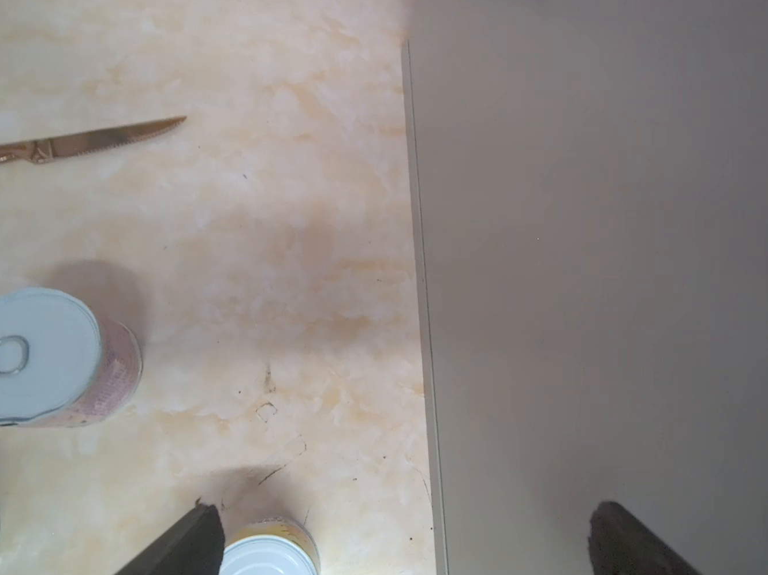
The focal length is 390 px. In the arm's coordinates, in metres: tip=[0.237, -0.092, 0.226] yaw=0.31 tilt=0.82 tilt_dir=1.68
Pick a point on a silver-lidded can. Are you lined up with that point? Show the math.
Silver-lidded can: pixel (44, 364)
Where the gripper would land if it went straight down: (338, 477)
Gap right in the image ~ -0.174 m
Gap up in the image ~ 0.063 m
Image right, in the arm's axes = (cos(yaw), sin(yaw)) = (cos(0.31), sin(0.31)) = (0.952, 0.305)
Image up, in the arm's axes = (-sin(yaw), cos(yaw)) = (-0.305, 0.952)
Move = gap right * image right + gap up * image up = -0.174 * (0.952, 0.305) + 0.063 * (-0.305, 0.952) = (-0.185, 0.007) m
Goal = tip + move = (0.237, -0.092) + (-0.185, 0.007) = (0.052, -0.085) m
Distance to move = sqrt((-0.185)**2 + 0.007**2) = 0.185 m
Lined up (within 0.02 m)? 0.185 >= 0.02, so no
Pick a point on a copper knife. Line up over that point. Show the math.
Copper knife: pixel (40, 150)
Where the gripper would land if it went straight down: (338, 477)
Gap right in the image ~ -0.248 m
Gap up in the image ~ 0.234 m
Image right, in the arm's axes = (cos(yaw), sin(yaw)) = (cos(0.31), sin(0.31)) = (0.952, 0.305)
Image up, in the arm's axes = (-sin(yaw), cos(yaw)) = (-0.305, 0.952)
Move = gap right * image right + gap up * image up = -0.248 * (0.952, 0.305) + 0.234 * (-0.305, 0.952) = (-0.307, 0.147) m
Goal = tip + move = (0.237, -0.092) + (-0.307, 0.147) = (-0.070, 0.055) m
Distance to move = sqrt((-0.307)**2 + 0.147**2) = 0.340 m
Lined up to begin with (within 0.02 m)? 0.340 >= 0.02, so no
